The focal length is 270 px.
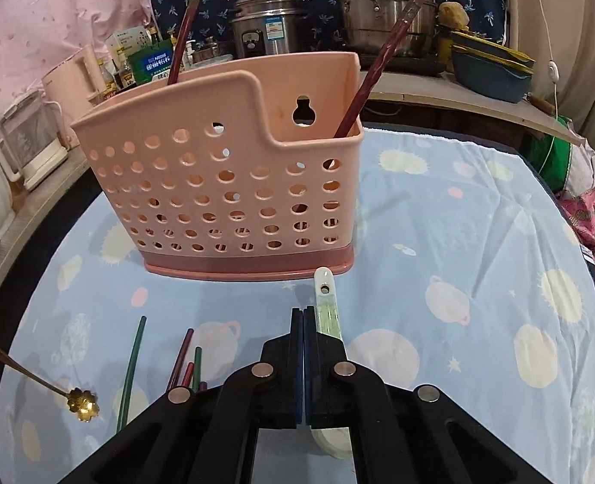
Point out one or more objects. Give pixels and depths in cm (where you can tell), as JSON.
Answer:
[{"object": "tabletop", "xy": [475, 228], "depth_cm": 21.1}, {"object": "small gold spoon", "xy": [81, 405]}]

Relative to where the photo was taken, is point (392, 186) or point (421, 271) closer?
point (421, 271)

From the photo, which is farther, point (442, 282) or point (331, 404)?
point (442, 282)

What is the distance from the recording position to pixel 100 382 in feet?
0.481

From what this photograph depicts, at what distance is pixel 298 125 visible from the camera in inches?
6.90

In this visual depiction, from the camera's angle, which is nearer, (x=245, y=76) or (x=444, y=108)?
(x=245, y=76)

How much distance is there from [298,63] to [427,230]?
0.554 ft

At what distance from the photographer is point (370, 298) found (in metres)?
0.176

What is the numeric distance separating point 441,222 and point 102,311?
1.056 feet

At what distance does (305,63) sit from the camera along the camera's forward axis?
0.470 feet

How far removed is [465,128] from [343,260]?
1.869 ft

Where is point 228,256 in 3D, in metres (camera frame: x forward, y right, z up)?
(0.187, -0.049, -0.010)

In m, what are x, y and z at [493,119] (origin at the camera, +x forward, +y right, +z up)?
(0.444, 0.447, 0.288)

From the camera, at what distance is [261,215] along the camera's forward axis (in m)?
0.160

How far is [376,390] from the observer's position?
0.213 ft

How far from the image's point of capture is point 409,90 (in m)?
0.442

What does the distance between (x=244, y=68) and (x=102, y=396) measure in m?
0.260

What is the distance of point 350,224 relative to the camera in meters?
0.173
